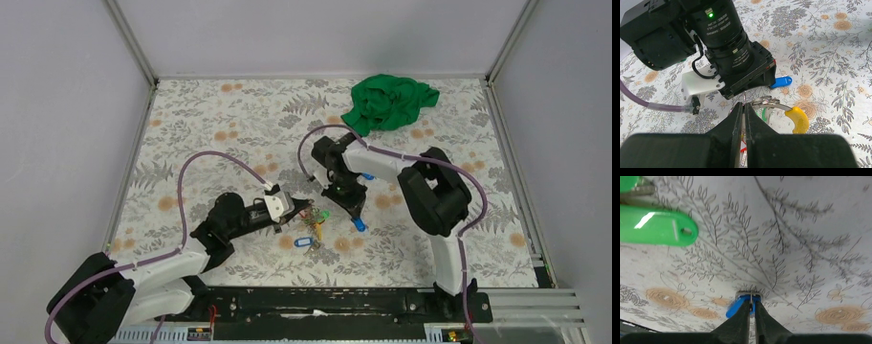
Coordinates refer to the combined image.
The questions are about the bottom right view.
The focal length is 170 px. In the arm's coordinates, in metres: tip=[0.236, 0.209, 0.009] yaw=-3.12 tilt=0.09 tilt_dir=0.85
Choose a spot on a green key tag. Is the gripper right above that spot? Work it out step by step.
Green key tag: pixel (654, 230)
Going straight down, the gripper lands at: (752, 298)
Error right in the image ≈ -0.052 m
Error up in the image ≈ 0.075 m
Image right, in the arm's axes = (cos(yaw), sin(yaw)) = (cos(-3.12), sin(-3.12)) = (-1.000, -0.022)
Image up, in the arm's axes = (-sin(yaw), cos(yaw)) = (0.022, -1.000)
Move = error right × image right + error up × image up = -0.052 × (-1.000, -0.022) + 0.075 × (0.022, -1.000) = (0.054, -0.074) m
Target = tip + move = (0.236, 0.209) + (0.054, -0.074) = (0.290, 0.135) m
Length of the move = √(0.054² + (-0.074)²) = 0.092 m
Lined up (within 0.02 m)? 0.092 ≥ 0.02, so no
